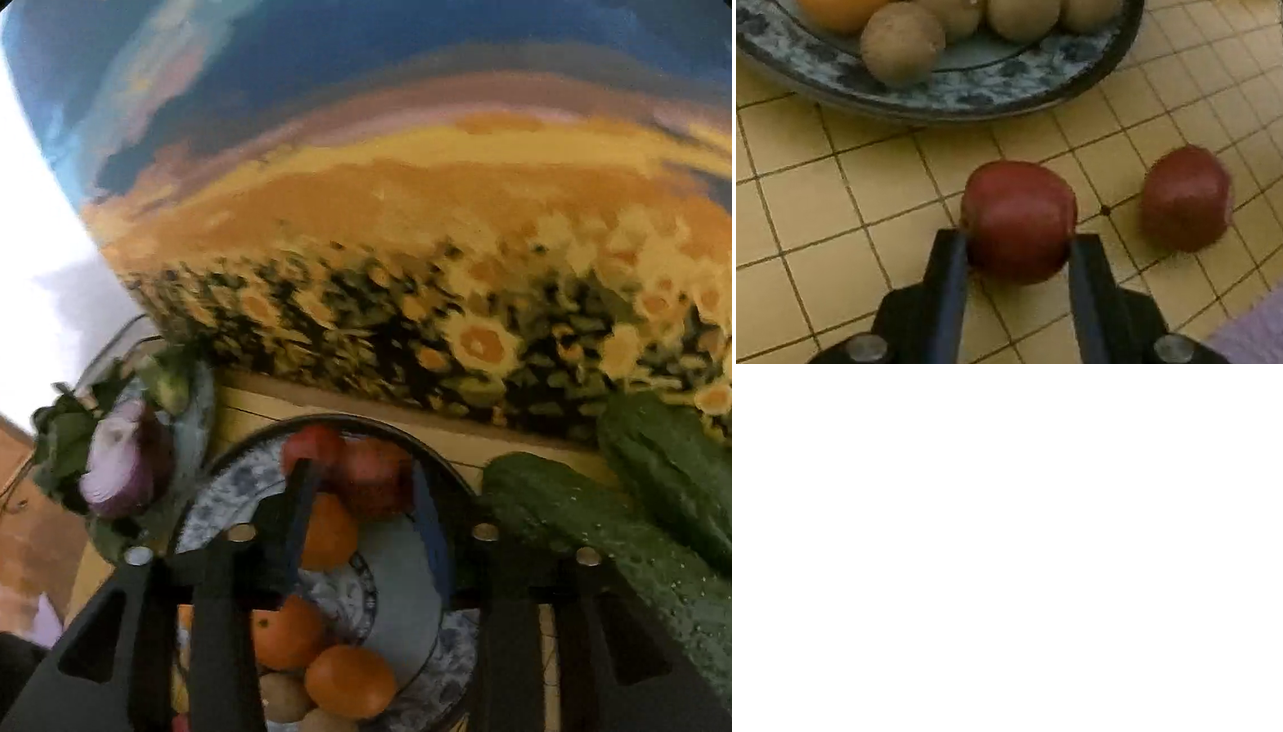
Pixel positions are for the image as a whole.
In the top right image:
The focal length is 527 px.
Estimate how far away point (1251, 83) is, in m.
0.222
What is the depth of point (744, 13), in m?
0.139
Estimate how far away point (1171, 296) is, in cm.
15.5
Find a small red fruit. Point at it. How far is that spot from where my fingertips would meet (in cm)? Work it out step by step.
Where the fingertips would meet: at (1009, 248), depth ≈ 13.1 cm
Small red fruit: at (1019, 223), depth ≈ 12.4 cm
Ahead = object depth − fingertip depth = 12.4 − 13.1 = -0.7 cm
Right of the fingertips ≈ 0.3 cm
Down from the fingertips ≈ -0.8 cm
Total distance = √(ahead² + right² + down²) = √((-0.7)² + 0.3² + (-0.8)²) = 1.1 cm
